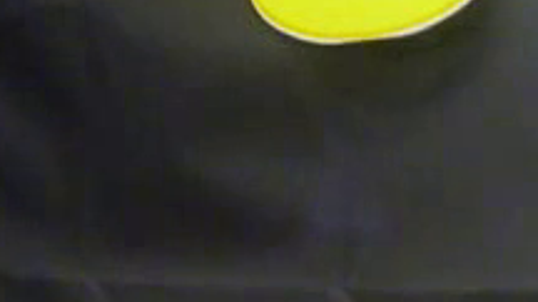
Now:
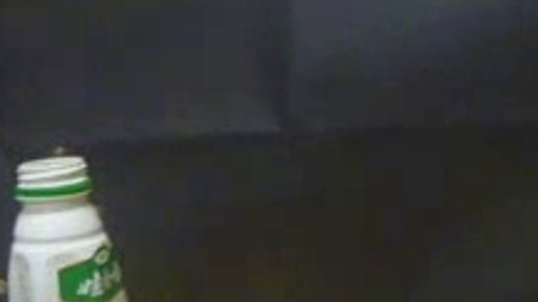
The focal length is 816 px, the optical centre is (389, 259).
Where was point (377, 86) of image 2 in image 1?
out of view
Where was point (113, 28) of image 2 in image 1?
[475, 174]
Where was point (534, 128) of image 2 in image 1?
out of view
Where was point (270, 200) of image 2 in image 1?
out of view
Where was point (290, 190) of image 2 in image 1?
out of view
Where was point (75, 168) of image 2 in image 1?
out of view
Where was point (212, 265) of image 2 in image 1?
out of view
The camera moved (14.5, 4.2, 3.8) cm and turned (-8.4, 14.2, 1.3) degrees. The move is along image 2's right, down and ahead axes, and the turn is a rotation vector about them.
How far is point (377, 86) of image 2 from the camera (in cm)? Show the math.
In image 1: out of view, so can't triangulate
Depth ≈ 66.7 cm
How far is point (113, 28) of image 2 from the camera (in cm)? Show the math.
In image 1: (475, 174)
Lens distortion: too large to triangulate
Depth ≈ 69.3 cm
